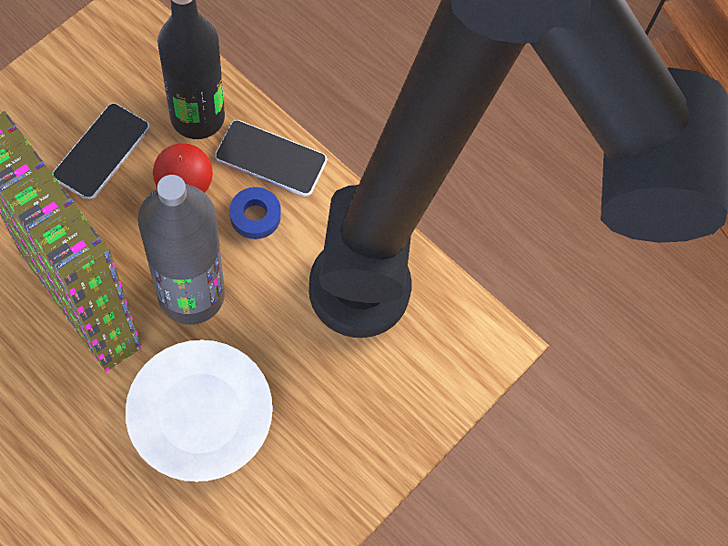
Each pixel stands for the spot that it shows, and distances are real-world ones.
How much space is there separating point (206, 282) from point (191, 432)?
196 mm

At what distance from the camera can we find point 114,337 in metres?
1.415

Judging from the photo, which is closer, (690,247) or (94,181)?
(94,181)

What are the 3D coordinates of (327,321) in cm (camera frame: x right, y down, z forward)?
(-4.8, 6.3, 151.7)

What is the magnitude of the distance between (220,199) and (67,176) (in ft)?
0.680

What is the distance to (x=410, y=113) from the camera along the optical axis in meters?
1.074

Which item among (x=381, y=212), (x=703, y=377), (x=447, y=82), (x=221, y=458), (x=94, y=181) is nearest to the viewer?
(x=447, y=82)

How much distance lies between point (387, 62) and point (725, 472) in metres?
1.184

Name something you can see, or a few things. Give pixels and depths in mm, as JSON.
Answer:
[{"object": "plate", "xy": [198, 410], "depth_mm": 1477}, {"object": "box", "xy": [64, 250], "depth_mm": 1212}]

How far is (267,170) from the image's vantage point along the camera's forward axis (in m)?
1.608

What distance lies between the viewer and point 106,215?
1575mm

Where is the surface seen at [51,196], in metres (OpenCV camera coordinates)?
(-0.329, -0.081, 1.234)

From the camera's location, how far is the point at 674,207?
3.113ft

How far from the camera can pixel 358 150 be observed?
2651 mm

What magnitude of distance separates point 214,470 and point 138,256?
0.312 m

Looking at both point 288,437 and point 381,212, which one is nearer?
point 381,212

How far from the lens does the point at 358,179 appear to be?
1.621 m

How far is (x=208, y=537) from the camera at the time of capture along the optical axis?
142.3 cm
